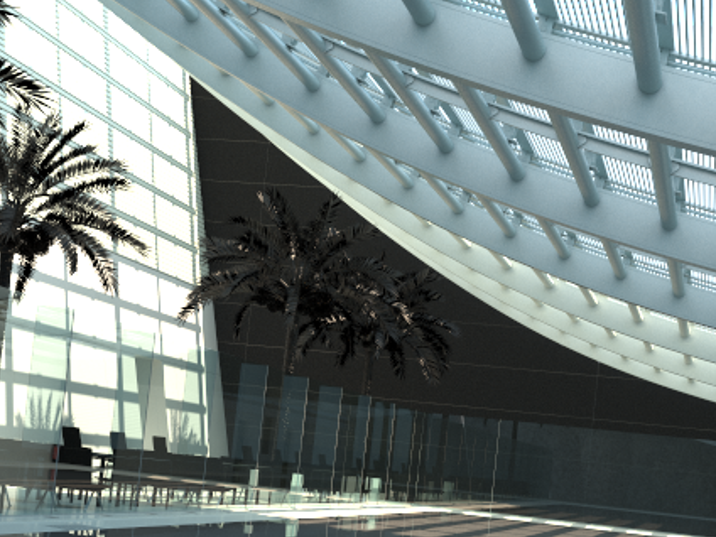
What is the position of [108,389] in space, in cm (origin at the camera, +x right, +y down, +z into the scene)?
(-340, 165, 1996)

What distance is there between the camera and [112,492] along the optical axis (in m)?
20.3

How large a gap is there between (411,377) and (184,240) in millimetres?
7772

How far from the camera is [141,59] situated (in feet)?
138

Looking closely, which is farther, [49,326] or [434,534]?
[434,534]

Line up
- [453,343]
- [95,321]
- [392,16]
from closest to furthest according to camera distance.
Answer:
[392,16] < [95,321] < [453,343]

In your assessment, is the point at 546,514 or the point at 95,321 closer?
the point at 95,321

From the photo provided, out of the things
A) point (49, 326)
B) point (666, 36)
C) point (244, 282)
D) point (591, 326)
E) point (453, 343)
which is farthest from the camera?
point (453, 343)

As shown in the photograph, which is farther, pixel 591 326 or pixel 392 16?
pixel 591 326

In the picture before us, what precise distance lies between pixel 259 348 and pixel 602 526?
11639 mm

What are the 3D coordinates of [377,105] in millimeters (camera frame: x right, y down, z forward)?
(232, -1951, 18144)

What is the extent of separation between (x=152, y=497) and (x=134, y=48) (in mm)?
22346

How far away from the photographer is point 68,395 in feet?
61.4

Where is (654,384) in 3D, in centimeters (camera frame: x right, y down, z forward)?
(839, 331, 4169)

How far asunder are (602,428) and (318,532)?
21329 mm

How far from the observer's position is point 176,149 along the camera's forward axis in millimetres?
43976

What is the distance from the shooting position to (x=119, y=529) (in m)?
17.8

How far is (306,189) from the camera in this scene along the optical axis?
147 ft

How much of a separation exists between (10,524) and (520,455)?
2618 centimetres

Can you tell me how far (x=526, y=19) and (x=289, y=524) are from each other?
1405 centimetres

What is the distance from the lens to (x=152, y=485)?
71.4 feet

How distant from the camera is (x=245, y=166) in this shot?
4552 cm

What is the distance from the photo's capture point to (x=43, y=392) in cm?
1801
